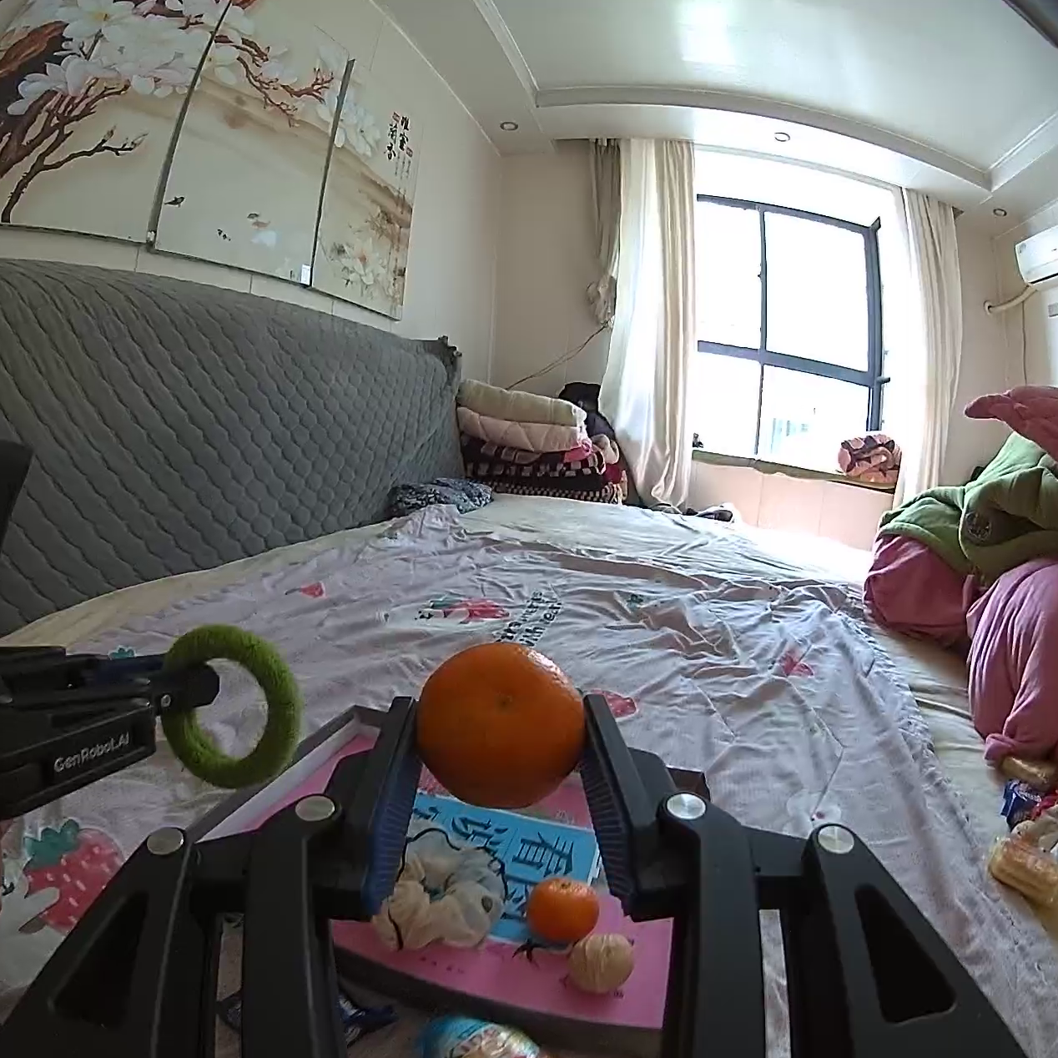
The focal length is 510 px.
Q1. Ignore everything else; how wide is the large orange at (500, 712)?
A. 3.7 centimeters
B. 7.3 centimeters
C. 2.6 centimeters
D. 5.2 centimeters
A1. A

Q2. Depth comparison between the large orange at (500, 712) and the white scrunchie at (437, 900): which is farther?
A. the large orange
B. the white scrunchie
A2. B

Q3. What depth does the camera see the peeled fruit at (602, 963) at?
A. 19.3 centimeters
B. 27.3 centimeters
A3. A

